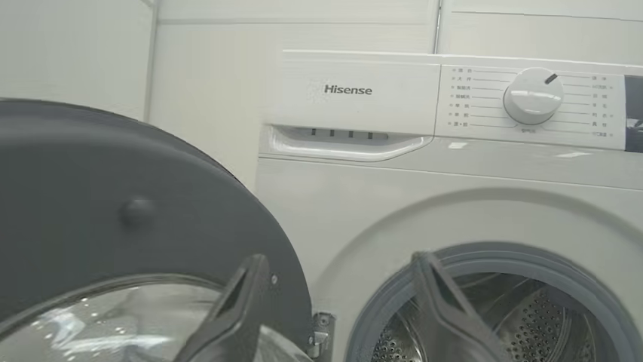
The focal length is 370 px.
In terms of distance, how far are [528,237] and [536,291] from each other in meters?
0.080

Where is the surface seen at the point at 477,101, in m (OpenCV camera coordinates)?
(0.151, -0.076, 0.359)

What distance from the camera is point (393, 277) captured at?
389 millimetres

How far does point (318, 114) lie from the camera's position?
0.379 metres

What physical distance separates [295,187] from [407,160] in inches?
4.46

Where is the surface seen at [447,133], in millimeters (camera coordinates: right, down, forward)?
(124, -47, 366)

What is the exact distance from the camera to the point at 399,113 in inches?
14.68

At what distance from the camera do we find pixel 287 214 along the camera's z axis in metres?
0.377

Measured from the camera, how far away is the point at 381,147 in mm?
371

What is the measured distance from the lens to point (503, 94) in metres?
0.361

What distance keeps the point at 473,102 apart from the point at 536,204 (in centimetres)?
11.8

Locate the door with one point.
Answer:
[37,221]

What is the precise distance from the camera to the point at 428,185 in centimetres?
36.2

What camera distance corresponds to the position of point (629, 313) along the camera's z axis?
0.352 m

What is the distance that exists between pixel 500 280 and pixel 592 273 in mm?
88
